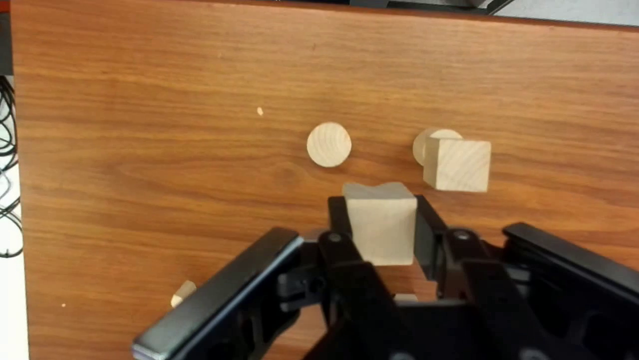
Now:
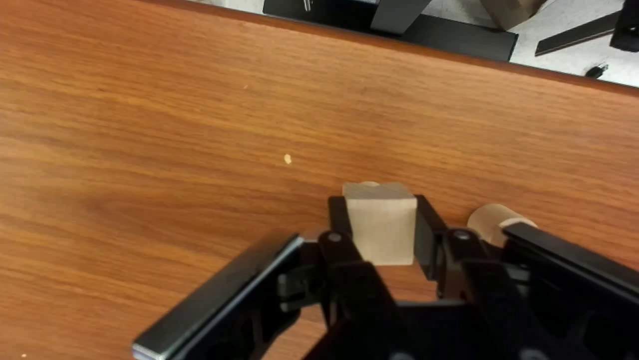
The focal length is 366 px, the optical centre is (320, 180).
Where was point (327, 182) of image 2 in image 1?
[294, 127]
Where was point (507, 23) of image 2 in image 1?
out of view
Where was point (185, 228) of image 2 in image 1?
[184, 179]
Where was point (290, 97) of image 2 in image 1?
[255, 59]
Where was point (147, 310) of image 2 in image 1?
[160, 253]
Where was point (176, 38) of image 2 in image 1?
[160, 23]
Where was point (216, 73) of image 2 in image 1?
[194, 47]
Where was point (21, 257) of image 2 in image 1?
[54, 220]
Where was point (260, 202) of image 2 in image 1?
[242, 150]
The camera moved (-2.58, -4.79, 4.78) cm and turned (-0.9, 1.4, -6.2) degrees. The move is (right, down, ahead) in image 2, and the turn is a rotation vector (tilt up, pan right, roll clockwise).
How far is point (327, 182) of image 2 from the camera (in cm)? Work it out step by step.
Match in image 1: (294, 127)
Lens distortion: small
With the camera's turn undone = (294, 127) rotated by (0.9, -1.4, 6.2) degrees = (291, 118)
Disparity in y = 118 − 182 = -64 px
Pixels from centre = 118 − 180 = -62 px
Depth = (focal length × move down − pixels from centre × move ahead) / disparity = (366 × (-4.79) − (-62) × 4.78) / (-64) = (-1753.14 − (-296.36)) / (-64) = -1456.78 / (-64) = 22.8 cm
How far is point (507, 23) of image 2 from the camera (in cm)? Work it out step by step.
Match in image 1: out of view, so can't triangulate
Depth ≈ 83.8 cm
